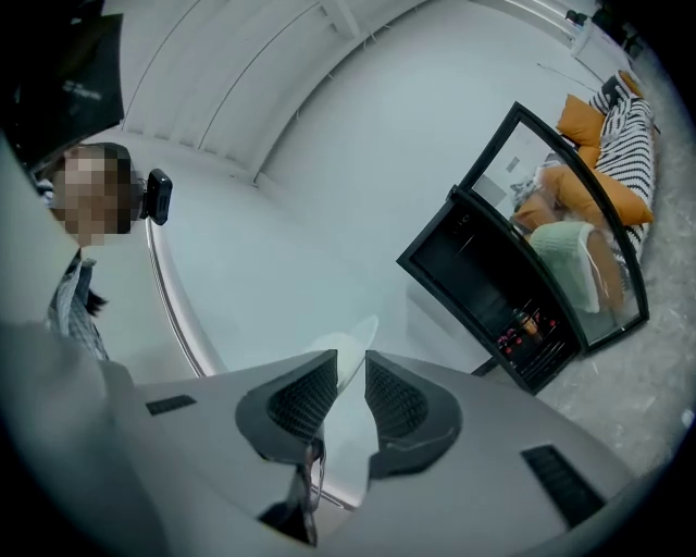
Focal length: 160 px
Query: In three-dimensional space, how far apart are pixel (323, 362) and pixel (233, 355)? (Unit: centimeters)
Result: Looks like 34.9 centimeters.
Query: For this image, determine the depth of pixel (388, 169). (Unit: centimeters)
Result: It's 98.4 centimeters away.
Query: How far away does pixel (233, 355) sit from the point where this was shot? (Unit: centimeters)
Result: Estimated at 30.4 centimeters.
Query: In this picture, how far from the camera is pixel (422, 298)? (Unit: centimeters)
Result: The depth is 98.4 centimeters.
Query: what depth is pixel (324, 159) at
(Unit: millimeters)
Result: Roughly 1141 millimeters.
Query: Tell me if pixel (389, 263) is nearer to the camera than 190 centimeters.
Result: Yes
